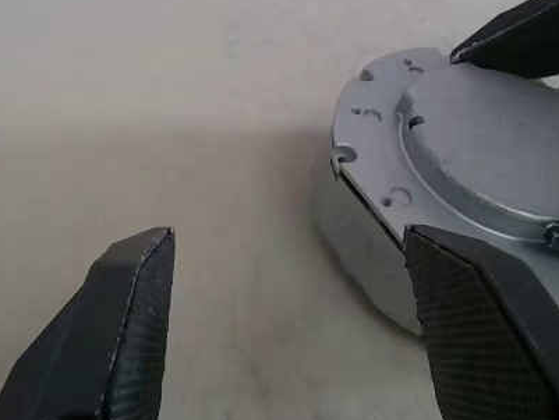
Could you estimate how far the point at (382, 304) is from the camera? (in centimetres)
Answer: 14.7 centimetres
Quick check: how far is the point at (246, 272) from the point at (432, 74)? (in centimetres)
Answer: 8.0 centimetres
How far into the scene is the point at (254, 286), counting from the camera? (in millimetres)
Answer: 152 millimetres
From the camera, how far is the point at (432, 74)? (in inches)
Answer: 6.5 inches
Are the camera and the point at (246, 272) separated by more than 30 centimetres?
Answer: no
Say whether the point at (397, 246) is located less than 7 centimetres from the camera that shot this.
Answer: no
